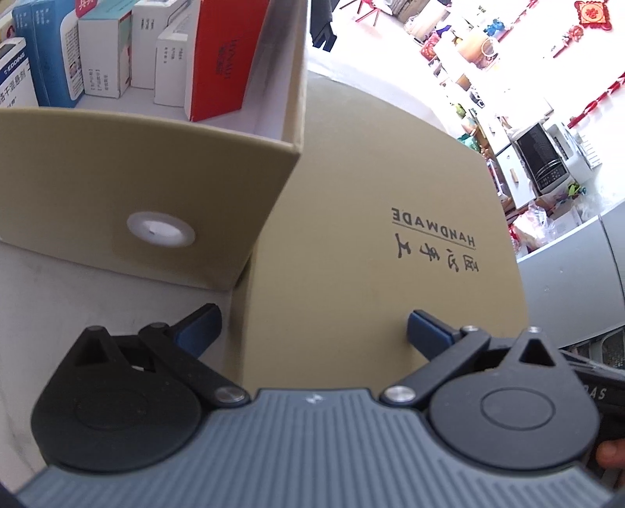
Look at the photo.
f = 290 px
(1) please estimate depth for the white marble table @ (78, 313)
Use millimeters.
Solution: 113 mm
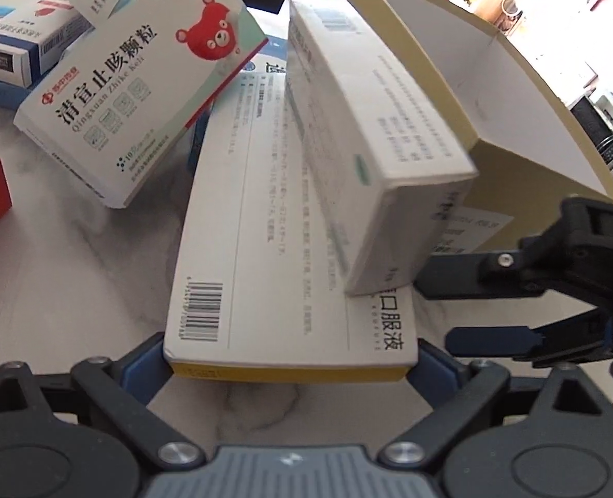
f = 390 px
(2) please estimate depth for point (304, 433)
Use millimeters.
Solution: 180 mm
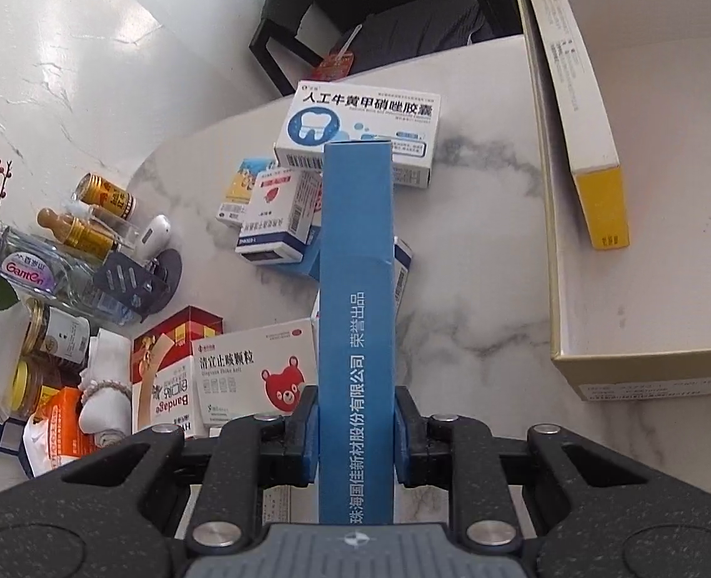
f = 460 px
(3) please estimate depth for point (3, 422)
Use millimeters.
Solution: 458 mm
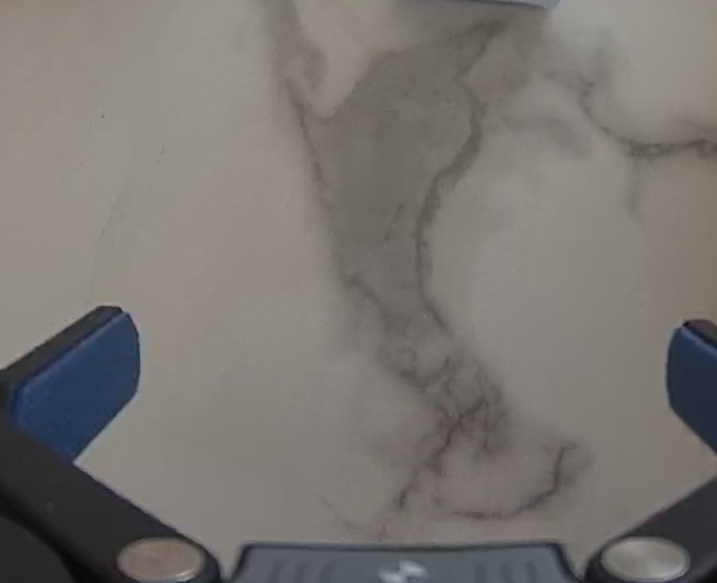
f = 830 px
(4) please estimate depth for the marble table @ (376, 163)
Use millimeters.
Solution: 262 mm
